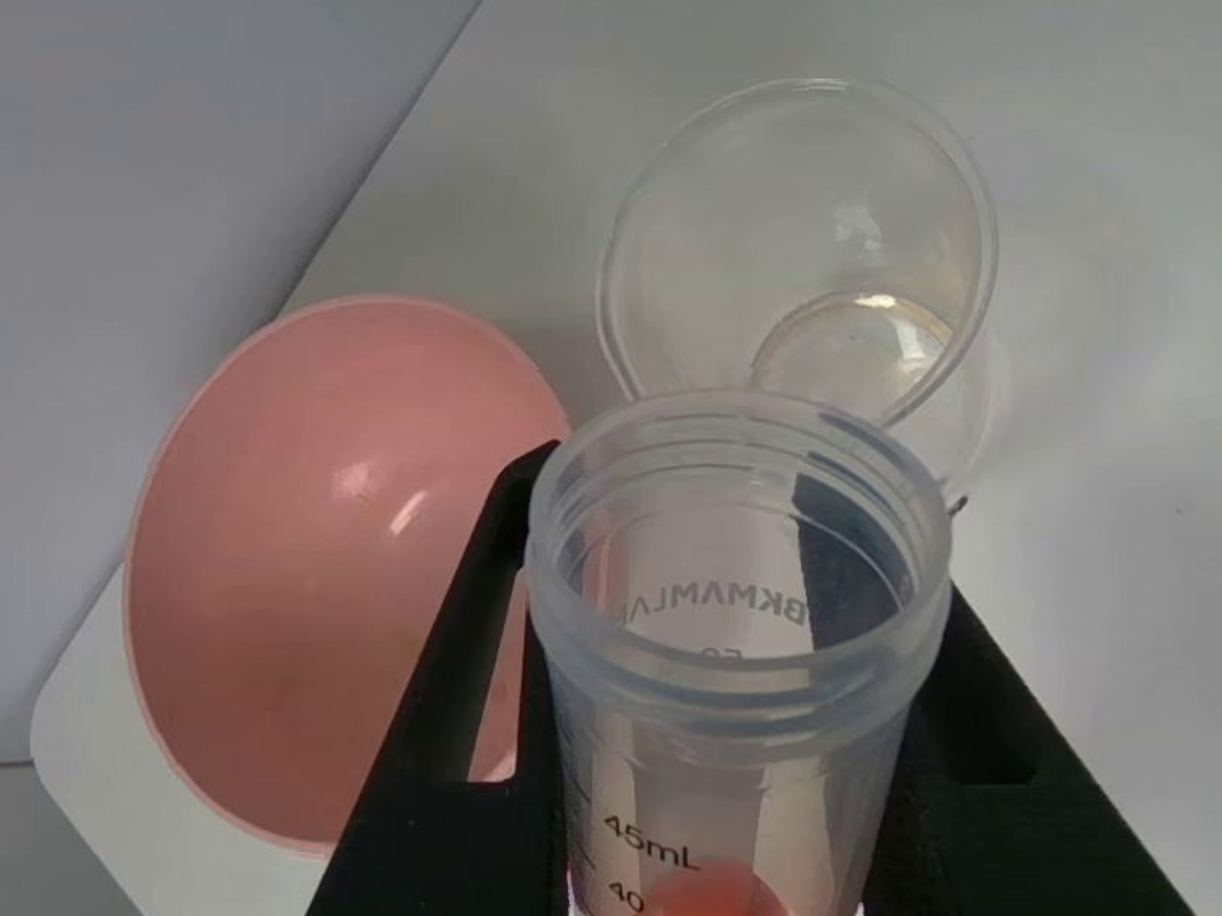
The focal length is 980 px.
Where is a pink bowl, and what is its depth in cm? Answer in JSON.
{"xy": [349, 433], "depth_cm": 31.6}
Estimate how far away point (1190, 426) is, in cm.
26.0
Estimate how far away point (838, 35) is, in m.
0.313
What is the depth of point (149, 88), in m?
0.289
